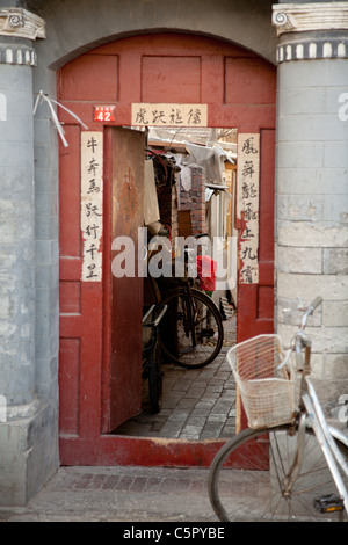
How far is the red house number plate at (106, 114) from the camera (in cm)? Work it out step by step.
Opposite edges: (94, 114), (114, 114)
Actual span ≈ 16.6 cm
Apparent span = 114 - 94 = 20 px
Focal length ≈ 830 px
Distance = focal length * actual span / apparent span = 830 * 16.6 / 20 = 688.9 cm
